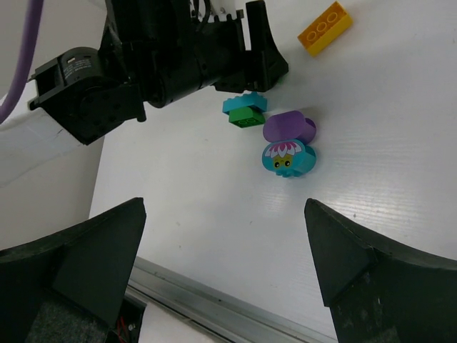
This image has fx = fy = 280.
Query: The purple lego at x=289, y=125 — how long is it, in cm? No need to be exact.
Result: about 7cm
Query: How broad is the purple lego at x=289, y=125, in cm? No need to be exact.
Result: about 4cm
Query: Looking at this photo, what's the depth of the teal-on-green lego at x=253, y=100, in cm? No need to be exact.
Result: about 41cm
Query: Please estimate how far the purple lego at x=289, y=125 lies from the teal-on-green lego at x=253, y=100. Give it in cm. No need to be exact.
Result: about 8cm
